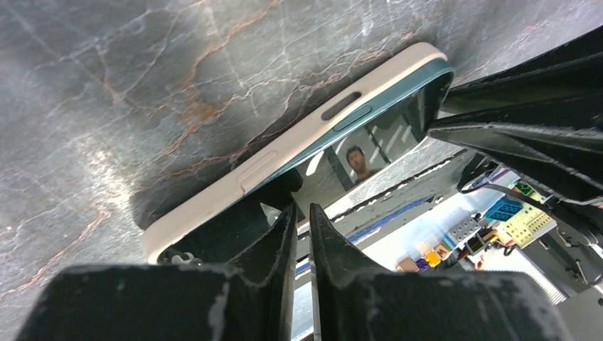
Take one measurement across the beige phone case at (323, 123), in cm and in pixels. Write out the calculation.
Physical size ≈ 14.1 cm
Edges: (143, 250), (434, 47)
Size in the image = sqrt((434 - 143)^2 + (250 - 47)^2) = 355 px
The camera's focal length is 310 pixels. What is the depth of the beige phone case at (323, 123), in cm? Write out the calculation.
Depth = focal length * physical size / size in the image = 310 * 14.1 / 355 = 12.3 cm
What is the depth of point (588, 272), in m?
1.045
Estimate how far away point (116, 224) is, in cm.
11.4
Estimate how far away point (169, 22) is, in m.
0.073
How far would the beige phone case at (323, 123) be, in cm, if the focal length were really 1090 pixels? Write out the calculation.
Depth = focal length * physical size / size in the image = 1090 * 14.1 / 355 = 43.3 cm
